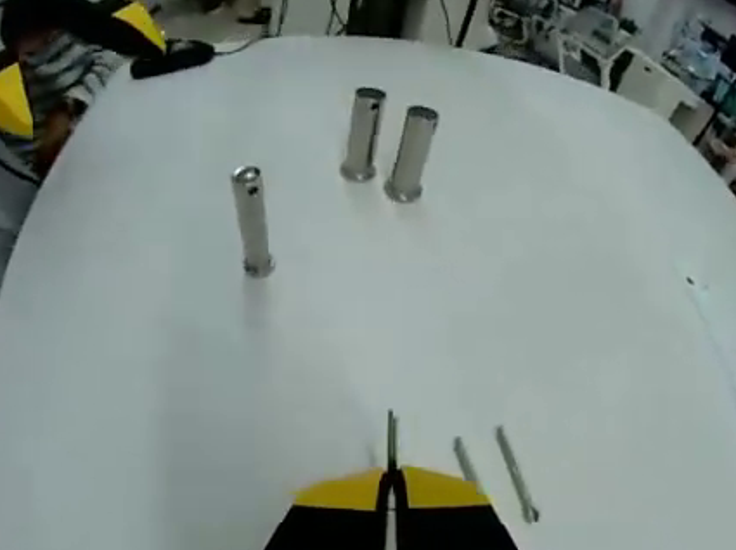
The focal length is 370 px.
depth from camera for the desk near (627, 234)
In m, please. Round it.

0.28 m

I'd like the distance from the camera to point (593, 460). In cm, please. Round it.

15 cm

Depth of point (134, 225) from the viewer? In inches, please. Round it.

8 in

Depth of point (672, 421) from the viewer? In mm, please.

171 mm

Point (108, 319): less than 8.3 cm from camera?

no

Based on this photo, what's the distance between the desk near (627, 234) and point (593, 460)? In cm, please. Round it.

23 cm

